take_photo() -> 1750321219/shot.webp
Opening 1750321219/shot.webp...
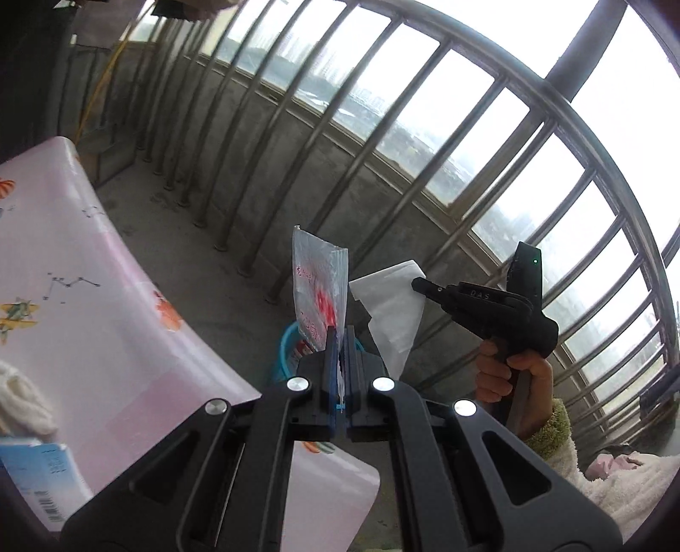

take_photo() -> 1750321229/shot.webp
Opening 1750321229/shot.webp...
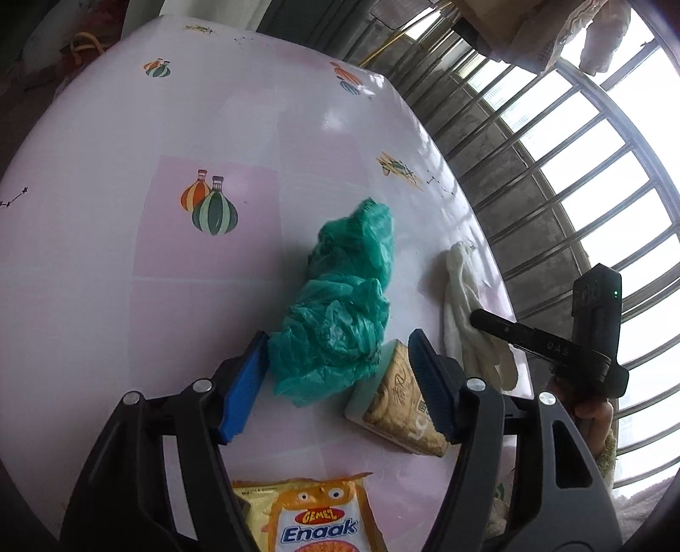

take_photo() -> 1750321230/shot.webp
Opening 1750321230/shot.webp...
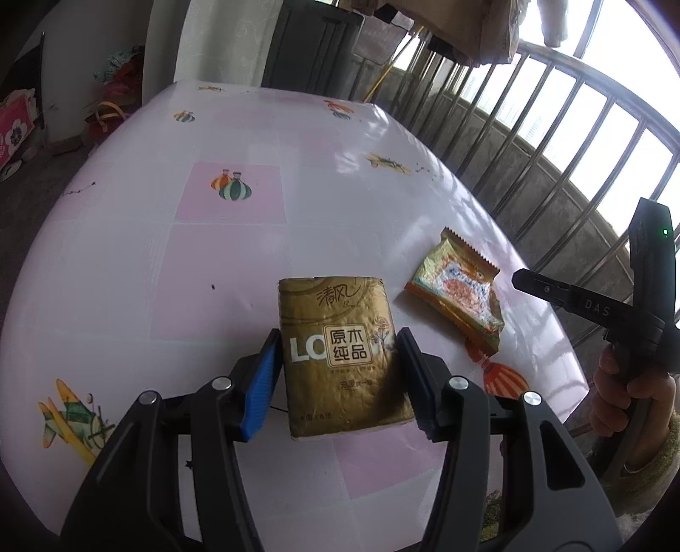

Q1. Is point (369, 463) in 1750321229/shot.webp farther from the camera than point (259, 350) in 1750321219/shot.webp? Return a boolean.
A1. False

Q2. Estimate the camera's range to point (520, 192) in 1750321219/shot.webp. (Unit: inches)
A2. 22

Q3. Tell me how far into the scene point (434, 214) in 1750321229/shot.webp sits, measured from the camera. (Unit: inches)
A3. 12

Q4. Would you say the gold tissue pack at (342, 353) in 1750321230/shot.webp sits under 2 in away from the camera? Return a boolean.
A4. False

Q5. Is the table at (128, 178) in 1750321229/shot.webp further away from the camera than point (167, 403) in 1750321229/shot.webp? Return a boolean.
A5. True

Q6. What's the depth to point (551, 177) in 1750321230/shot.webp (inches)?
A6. 27

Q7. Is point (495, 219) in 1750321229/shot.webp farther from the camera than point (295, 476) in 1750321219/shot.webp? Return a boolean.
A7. True

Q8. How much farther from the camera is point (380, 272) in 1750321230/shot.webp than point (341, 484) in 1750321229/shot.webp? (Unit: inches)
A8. 4

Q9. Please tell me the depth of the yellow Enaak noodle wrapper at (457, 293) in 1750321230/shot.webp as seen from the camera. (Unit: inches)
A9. 8

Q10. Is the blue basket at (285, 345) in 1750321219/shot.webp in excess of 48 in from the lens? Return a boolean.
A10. False

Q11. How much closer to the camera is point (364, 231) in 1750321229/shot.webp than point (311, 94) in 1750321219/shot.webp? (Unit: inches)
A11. 20

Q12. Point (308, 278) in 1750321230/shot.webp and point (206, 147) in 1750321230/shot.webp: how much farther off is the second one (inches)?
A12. 5

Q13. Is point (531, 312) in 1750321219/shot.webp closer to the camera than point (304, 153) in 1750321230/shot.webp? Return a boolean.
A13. True

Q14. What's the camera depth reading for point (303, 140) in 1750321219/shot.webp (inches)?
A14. 29

